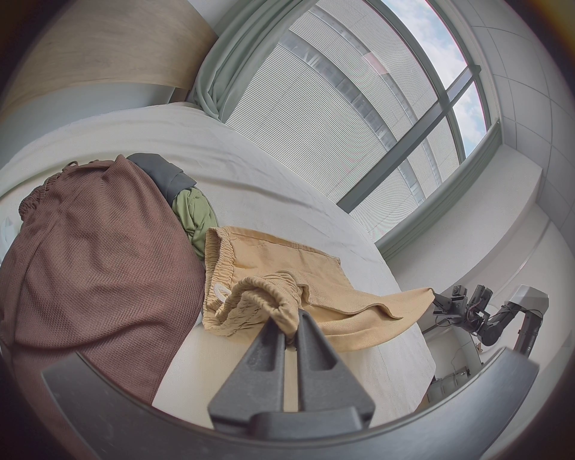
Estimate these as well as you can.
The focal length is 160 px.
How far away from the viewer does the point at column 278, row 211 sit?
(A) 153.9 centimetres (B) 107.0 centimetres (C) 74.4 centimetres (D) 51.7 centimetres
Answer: (D) 51.7 centimetres
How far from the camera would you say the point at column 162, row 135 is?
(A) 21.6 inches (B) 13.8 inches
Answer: (B) 13.8 inches
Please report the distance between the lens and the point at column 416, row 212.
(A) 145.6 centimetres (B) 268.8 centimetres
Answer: (A) 145.6 centimetres
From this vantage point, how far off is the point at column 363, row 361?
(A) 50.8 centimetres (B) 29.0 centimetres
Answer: (B) 29.0 centimetres
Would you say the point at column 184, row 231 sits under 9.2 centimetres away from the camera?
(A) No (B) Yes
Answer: (A) No
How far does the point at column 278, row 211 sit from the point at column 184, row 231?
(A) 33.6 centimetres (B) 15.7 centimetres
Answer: (A) 33.6 centimetres
